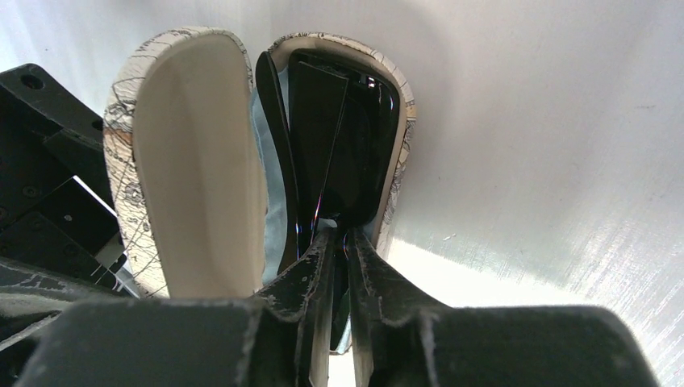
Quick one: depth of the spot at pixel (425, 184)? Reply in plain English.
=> 12.9 cm, roughly.
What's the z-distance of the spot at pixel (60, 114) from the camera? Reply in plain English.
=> I'd estimate 15.7 cm.
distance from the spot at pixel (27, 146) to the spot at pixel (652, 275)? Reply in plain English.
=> Around 24.4 cm.
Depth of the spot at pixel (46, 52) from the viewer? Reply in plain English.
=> I'd estimate 29.3 cm.
